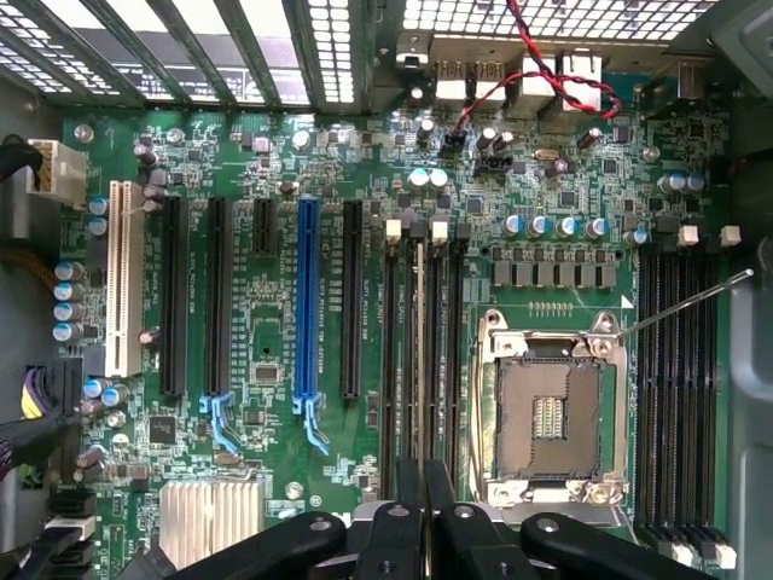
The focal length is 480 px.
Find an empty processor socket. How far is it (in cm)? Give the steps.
Position in the image: (550, 411)
Edge pixels: (547, 480), (549, 359)
Size in the image = sqrt((549 - 547)^2 + (480 - 359)^2) = 121 px
Real size: about 5.9 cm
Depth = focal length * real size / size in the image = 480 * 5.9 / 121 = 23.4 cm
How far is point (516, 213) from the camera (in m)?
0.233
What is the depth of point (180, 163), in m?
0.225
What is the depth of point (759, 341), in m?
0.226
